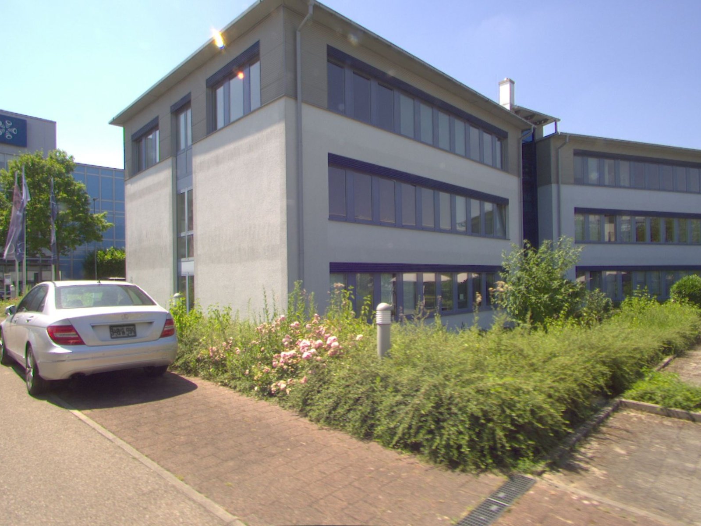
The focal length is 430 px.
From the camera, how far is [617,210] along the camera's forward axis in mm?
26360

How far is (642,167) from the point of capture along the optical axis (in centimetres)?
2746

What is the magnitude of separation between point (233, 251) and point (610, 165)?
1009 inches

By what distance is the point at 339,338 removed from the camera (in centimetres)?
554

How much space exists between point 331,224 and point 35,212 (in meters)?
26.1

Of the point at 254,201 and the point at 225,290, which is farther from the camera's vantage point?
the point at 225,290

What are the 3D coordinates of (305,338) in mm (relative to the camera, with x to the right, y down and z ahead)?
(-683, 1095, 6444)

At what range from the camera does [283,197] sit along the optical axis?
39.5 ft

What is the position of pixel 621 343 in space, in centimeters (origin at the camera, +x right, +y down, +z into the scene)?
(373, 108, 613)

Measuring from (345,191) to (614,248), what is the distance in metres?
19.9

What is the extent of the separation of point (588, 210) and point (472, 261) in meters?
10.9

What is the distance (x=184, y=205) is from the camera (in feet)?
57.7

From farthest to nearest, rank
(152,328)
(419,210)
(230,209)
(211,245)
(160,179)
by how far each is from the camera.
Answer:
(160,179) → (419,210) → (211,245) → (230,209) → (152,328)

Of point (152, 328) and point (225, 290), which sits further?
point (225, 290)

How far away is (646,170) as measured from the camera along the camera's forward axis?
90.4 ft

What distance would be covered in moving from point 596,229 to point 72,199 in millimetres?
33918

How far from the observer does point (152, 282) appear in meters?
18.8

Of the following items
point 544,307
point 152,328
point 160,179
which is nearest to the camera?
point 152,328

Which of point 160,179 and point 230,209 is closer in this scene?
point 230,209

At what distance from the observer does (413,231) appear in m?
16.1

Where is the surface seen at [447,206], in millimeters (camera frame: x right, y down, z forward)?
(3993, -2244, 18017)

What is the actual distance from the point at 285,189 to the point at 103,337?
294 inches

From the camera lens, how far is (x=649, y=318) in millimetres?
12020
